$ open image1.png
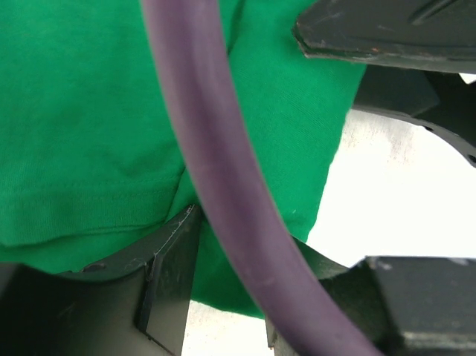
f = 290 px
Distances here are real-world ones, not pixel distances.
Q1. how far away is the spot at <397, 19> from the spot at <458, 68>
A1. 2.4 centimetres

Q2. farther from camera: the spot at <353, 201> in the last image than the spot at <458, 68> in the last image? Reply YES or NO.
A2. YES

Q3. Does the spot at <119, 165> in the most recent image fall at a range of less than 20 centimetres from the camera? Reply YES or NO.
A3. YES

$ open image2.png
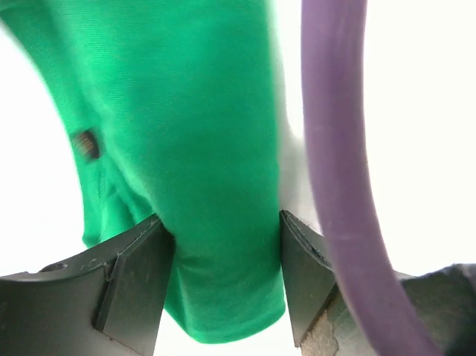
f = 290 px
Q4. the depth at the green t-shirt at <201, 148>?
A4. 11.7 centimetres

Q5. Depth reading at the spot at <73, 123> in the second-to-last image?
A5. 13.9 centimetres

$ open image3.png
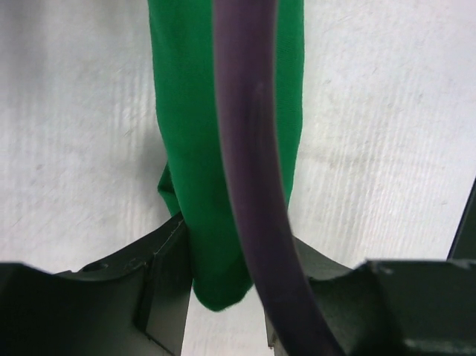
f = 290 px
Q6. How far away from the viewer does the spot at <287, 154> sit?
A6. 12.3 centimetres

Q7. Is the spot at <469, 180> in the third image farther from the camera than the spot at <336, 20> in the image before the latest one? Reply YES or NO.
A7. YES

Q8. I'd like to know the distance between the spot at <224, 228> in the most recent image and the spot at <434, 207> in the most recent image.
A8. 16.0 centimetres

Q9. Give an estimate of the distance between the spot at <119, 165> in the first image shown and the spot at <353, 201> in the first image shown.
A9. 16.2 centimetres

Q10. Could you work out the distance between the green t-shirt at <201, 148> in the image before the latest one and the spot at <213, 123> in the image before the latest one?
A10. 1.1 centimetres

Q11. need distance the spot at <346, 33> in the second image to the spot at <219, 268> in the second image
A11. 11.4 centimetres

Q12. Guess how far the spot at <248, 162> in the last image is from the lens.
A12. 6.6 centimetres

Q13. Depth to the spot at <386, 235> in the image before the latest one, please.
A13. 14.0 centimetres

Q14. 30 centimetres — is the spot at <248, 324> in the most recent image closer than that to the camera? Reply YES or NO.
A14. YES

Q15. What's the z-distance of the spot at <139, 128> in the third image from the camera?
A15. 15.3 centimetres

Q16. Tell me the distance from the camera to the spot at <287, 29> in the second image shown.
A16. 12.2 centimetres

